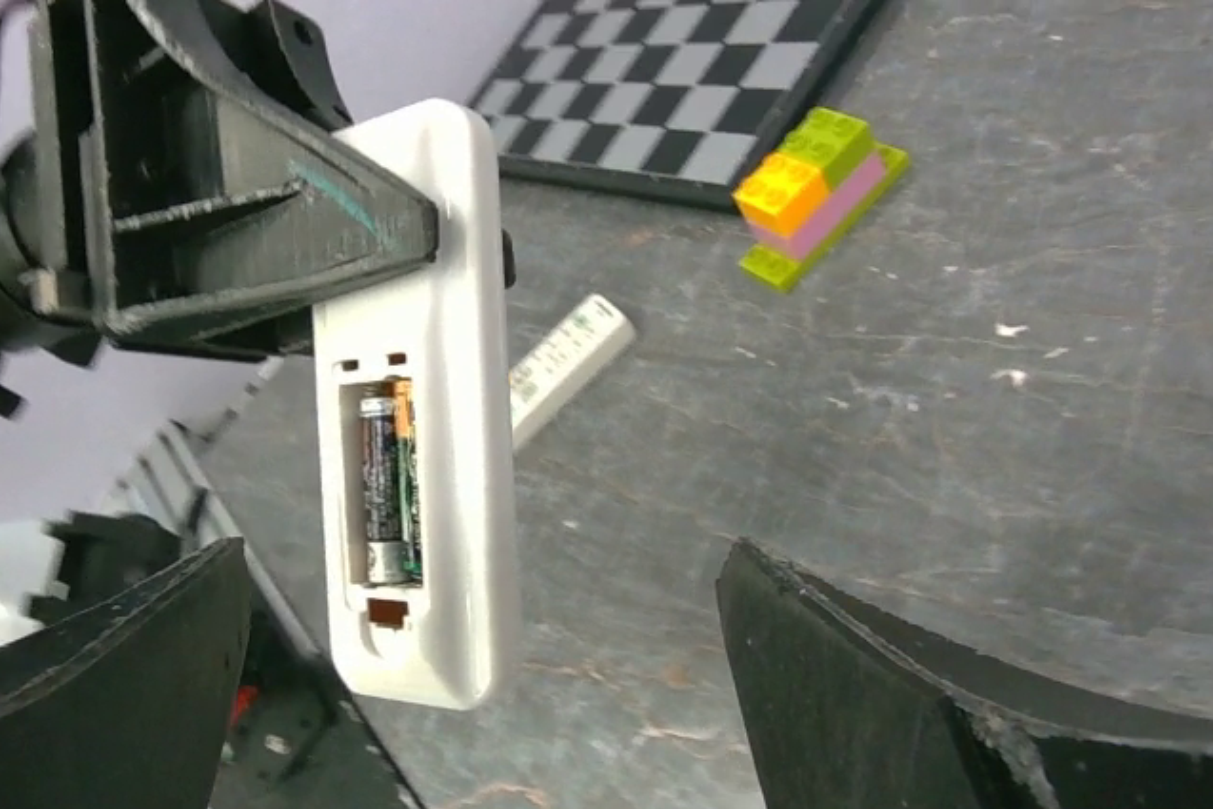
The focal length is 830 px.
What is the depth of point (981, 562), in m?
0.326
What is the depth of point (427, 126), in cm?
17.3
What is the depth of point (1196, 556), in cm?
28.8
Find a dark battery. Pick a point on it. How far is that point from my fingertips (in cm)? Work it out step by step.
Where the fingertips would meet: at (484, 552), depth: about 15.0 cm
Dark battery: at (376, 410), depth: about 18.4 cm
Forward = object depth - fingertip depth = 18.4 - 15.0 = 3.4 cm
Right of the fingertips: about -2.4 cm
Down from the fingertips: about -2.8 cm
Straight-line distance = sqrt(forward^2 + right^2 + down^2) = sqrt(3.4^2 + (-2.4)^2 + (-2.8)^2) = 5.0 cm
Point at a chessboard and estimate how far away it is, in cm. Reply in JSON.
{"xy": [646, 94], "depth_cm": 55.8}
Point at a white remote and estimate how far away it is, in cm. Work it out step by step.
Pixel: (595, 332)
Edge pixels: (535, 347), (578, 390)
Size in the image = sqrt((578 - 535)^2 + (390 - 347)^2) = 61 px
Actual size: about 3.8 cm
Distance = focal length * actual size / size in the image = 830 * 3.8 / 61 = 51.7 cm
